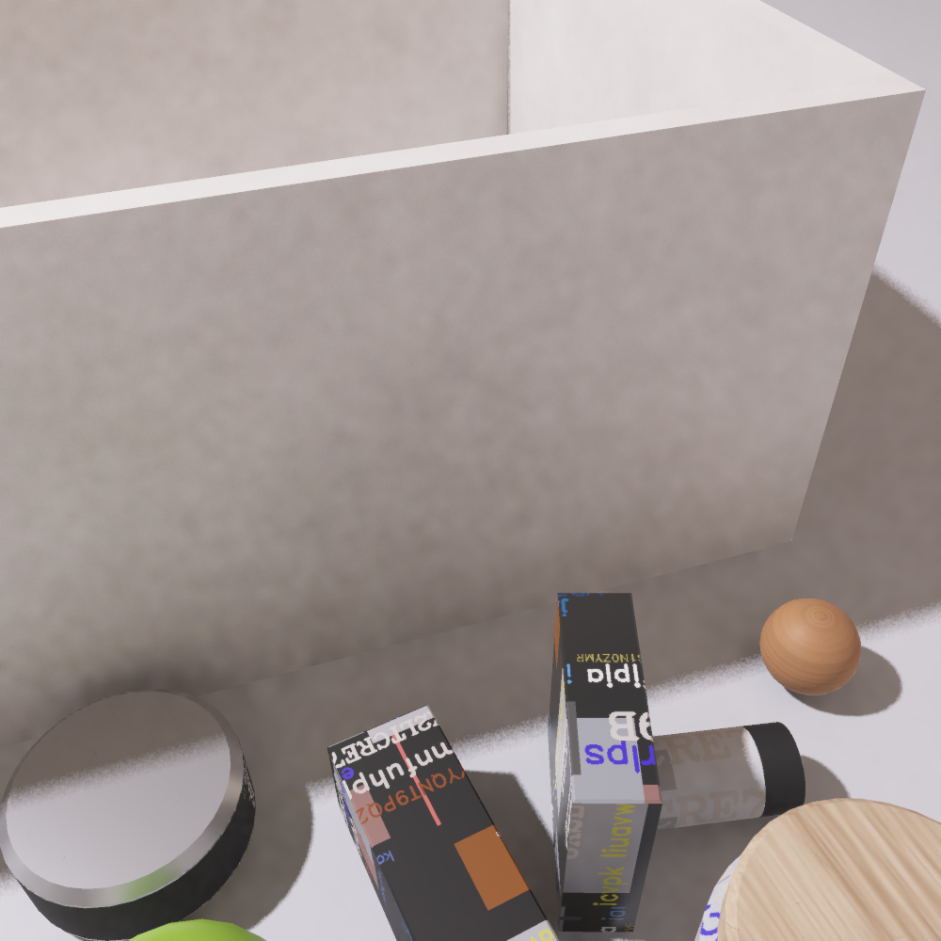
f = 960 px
What's the front-to-back distance from the box at column 600, row 764 to the ball at column 810, row 646, relative to the camera? Give it in centimetres.
Answer: The ball at column 810, row 646 sits 9.7 centimeters further back.
Report the depth value at the can at column 128, row 814. Give it in centimetres.
Answer: Close to 33.2 centimeters.
Depth to the battery at column 728, row 774, please. Give it in centimetres.
Answer: Roughly 34.5 centimeters.
